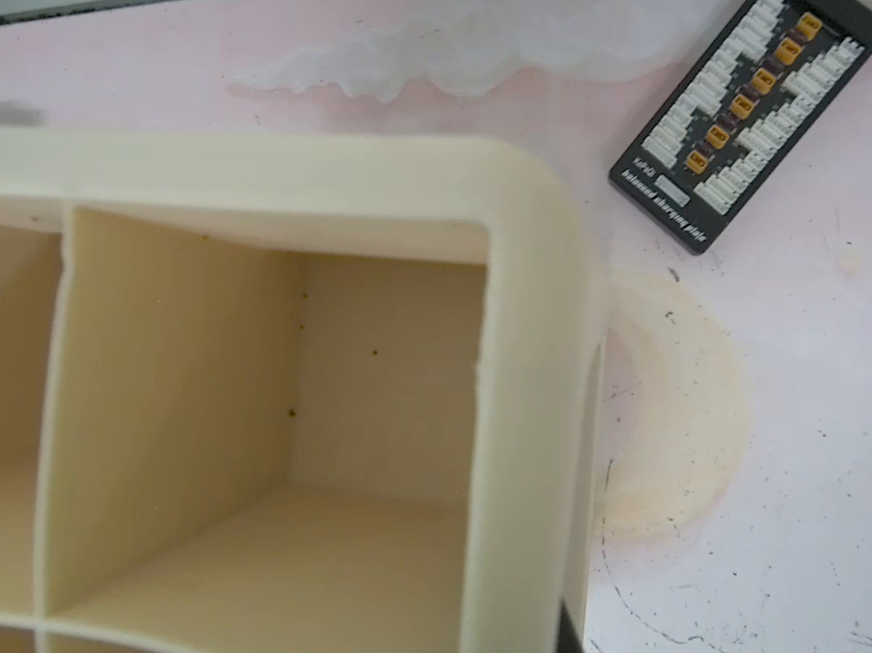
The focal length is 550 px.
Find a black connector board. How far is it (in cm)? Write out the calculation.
Position in the image: (797, 40)
Edges: (698, 60), (796, 143)
Span in pixels = √((796 − 698)² + (143 − 60)²) = 128 px
Real span ≈ 6.6 cm
Distance = focal length × real span / span in pixels = 550 × 6.6 / 128 = 28.4 cm
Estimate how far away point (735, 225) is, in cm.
31.2
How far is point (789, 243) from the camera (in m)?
0.305
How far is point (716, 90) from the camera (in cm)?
29.9
